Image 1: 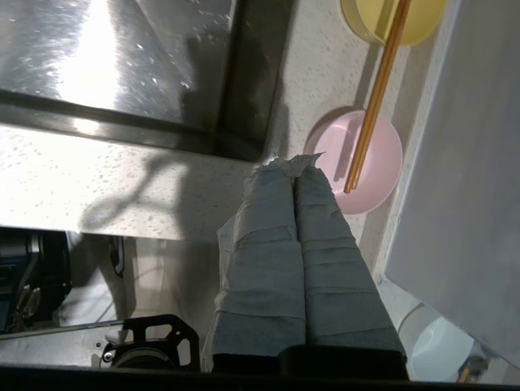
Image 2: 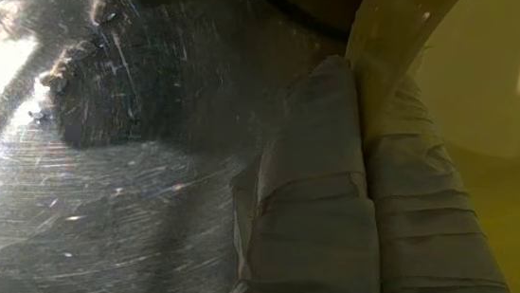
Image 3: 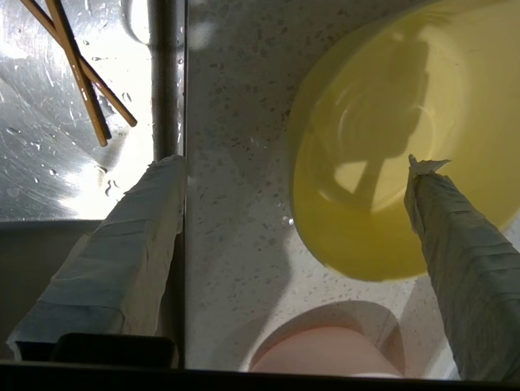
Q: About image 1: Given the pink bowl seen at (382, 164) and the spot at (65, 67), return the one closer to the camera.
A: Should be the pink bowl seen at (382, 164).
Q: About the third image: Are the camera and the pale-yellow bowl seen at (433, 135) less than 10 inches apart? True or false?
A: True.
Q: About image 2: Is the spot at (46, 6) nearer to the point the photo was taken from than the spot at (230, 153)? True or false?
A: True.
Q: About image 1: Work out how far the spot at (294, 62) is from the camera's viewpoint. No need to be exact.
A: The depth is 16 inches.
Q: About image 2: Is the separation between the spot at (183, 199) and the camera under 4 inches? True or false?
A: False.
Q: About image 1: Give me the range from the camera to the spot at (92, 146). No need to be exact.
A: 14 inches from the camera.
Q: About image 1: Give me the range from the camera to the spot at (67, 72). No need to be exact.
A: Around 20 inches.
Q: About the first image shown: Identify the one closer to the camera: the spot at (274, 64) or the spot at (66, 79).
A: The spot at (274, 64) is closer.
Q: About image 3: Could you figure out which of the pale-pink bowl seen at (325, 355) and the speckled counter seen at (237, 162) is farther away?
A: My answer is the pale-pink bowl.
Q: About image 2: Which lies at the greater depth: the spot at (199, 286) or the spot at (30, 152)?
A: Probably the spot at (199, 286).
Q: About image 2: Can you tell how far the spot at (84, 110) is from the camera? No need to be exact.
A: Maybe 6 inches.
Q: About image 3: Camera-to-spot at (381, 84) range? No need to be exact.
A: It's roughly 6 inches from the lens.
